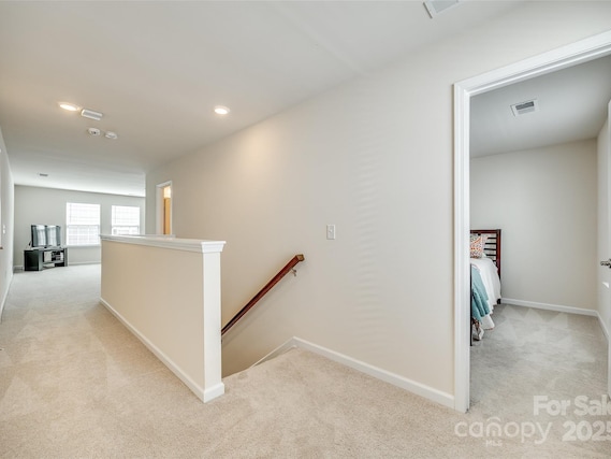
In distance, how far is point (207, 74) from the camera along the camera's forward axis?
2.34 meters

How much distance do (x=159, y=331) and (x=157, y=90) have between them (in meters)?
2.14

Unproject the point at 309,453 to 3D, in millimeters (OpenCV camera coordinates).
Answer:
(20, 1143, 1484)

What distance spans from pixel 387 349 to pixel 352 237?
90 cm

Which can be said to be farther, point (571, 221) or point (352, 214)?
point (571, 221)

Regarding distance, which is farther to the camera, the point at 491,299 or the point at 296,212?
the point at 491,299

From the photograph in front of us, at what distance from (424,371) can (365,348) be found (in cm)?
46

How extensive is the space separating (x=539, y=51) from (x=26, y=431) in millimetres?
3487

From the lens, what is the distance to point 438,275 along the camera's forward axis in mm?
1956

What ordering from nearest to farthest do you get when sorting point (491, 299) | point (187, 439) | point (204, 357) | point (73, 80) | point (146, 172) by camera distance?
point (187, 439), point (204, 357), point (73, 80), point (491, 299), point (146, 172)

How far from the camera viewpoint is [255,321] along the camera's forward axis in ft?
11.0

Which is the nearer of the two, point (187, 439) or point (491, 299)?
point (187, 439)

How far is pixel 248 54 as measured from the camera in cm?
208

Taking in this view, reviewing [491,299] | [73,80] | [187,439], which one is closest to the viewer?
[187,439]

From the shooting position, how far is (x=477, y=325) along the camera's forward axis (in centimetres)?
318

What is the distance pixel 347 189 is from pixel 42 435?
2.45 meters

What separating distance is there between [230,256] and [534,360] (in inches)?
131

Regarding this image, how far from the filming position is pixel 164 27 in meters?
1.79

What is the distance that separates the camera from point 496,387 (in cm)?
215

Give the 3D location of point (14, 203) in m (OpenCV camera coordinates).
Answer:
(-8.45, -0.75, 8.26)

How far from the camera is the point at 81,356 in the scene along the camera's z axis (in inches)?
98.0

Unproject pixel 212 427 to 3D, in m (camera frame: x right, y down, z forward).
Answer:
(-0.54, 1.13, 1.65)

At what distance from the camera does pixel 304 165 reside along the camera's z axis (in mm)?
2789
